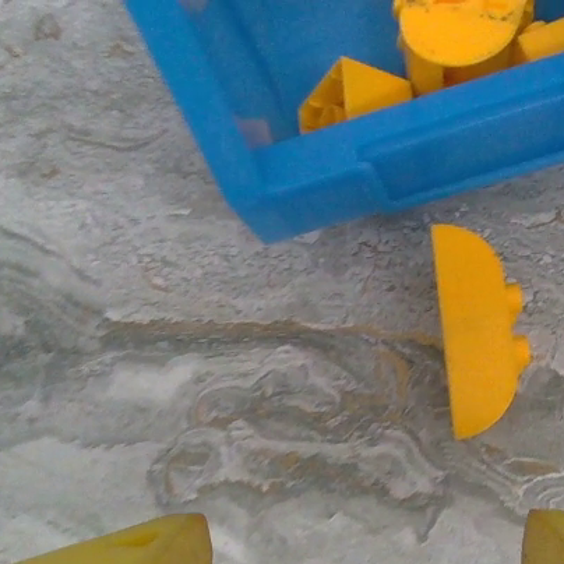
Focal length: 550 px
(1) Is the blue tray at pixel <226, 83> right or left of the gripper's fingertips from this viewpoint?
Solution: left
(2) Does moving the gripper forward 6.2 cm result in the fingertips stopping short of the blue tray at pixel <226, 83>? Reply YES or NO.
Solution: YES
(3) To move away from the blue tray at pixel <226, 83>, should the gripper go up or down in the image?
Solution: down
